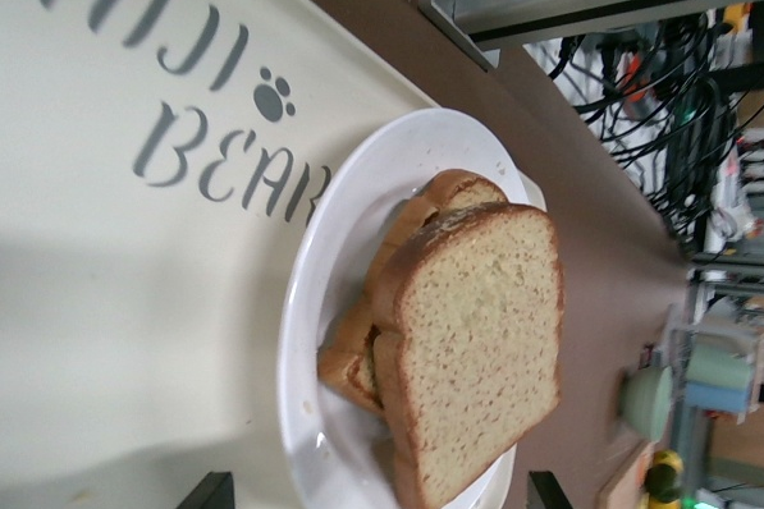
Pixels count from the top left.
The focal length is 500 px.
Query: In this wrist-cam shot, is the bread slice at pixel 467,298 on the left or the right side of the fingers?
[a] right
[b] left
Result: [a]
Query: Which side of the fingers is the white plate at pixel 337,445 on, and how far over?
[a] 1 in to the left
[b] 1 in to the right
Result: [a]
Query: Along the approach vector, what's the offset from the TCP to the bread slice at pixel 467,298? In inches, please. No need to be exact.
Result: 2 in
